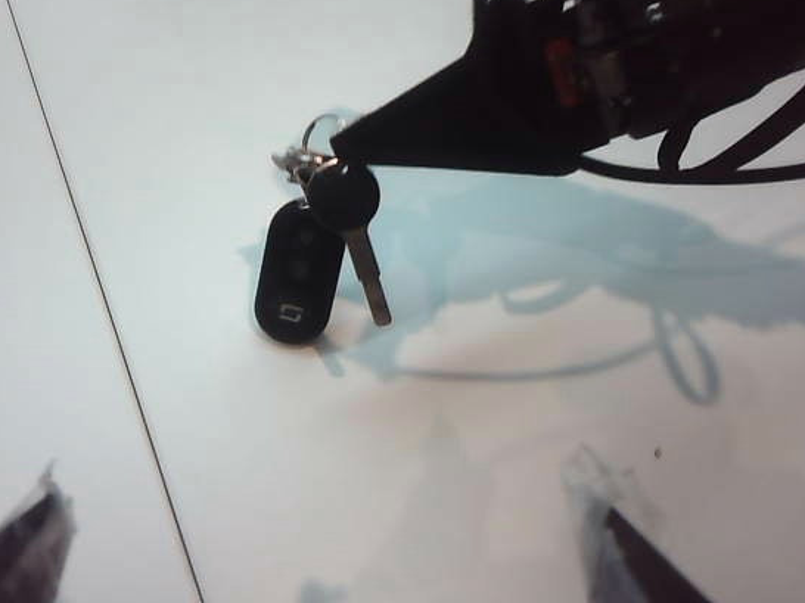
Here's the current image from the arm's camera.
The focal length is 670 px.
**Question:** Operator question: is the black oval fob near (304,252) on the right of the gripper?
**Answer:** no

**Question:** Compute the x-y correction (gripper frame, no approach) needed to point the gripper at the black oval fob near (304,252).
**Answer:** 1.1 inches to the left, then 2.5 inches down

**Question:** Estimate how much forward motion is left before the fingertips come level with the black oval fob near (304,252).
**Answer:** 7.5 inches

